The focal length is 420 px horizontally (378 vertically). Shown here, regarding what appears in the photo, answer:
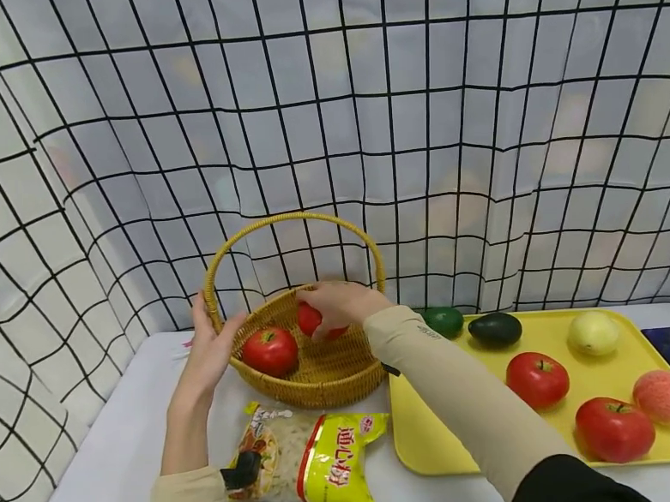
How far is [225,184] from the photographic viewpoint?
65.4cm

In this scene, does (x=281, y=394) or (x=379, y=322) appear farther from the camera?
(x=281, y=394)

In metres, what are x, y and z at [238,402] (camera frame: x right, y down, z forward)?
(-0.144, 0.253, 0.632)

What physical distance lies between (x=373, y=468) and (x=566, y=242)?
0.505m

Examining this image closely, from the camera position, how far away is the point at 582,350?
0.614 metres

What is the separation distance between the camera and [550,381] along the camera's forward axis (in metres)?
0.532

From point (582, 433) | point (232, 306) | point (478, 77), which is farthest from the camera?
point (232, 306)

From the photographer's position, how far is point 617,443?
0.453 metres

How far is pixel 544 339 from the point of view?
0.647 meters

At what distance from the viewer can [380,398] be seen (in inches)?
23.65

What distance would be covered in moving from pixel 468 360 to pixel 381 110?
15.20 inches

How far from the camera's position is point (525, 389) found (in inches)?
20.98

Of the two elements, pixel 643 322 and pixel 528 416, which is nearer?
pixel 528 416

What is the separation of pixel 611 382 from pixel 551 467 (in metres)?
0.399

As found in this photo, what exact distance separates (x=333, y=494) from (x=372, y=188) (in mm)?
453

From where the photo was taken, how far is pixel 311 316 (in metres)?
0.616

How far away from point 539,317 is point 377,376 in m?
0.295

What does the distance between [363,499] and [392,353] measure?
0.663 feet

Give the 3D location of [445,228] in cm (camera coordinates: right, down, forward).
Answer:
(18.5, -4.1, 68.7)

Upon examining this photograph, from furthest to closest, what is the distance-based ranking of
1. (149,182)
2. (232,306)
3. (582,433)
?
(232,306)
(149,182)
(582,433)

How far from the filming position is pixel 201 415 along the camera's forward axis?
454mm

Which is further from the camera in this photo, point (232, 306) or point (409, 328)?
point (232, 306)

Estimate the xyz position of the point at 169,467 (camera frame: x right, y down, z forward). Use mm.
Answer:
(-160, 235, 410)
